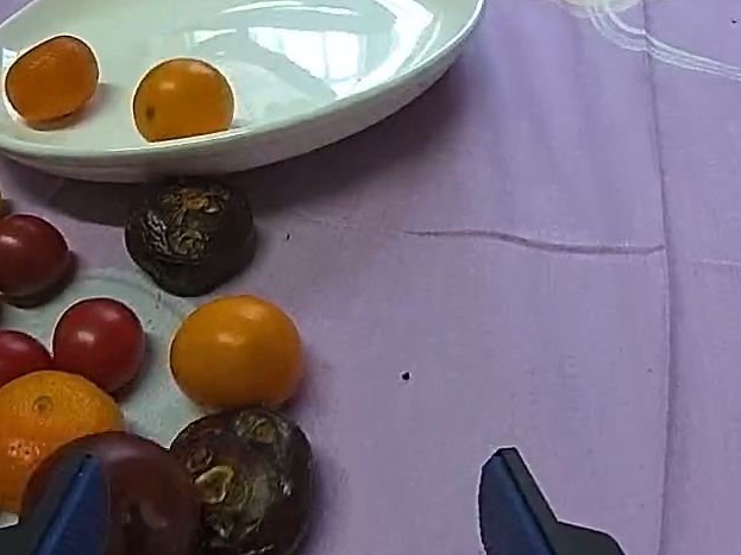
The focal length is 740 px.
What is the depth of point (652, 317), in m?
0.209
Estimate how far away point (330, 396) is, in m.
0.208
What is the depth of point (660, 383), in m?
0.192
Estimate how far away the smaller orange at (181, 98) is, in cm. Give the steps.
Real size ≈ 4.0 cm
Edge pixels: (132, 105), (232, 91)
Apparent size = √((232 − 132)² + (105 − 91)²) = 101 px
Depth = focal length × real size / apparent size = 740 × 4.0 / 101 = 29.3 cm
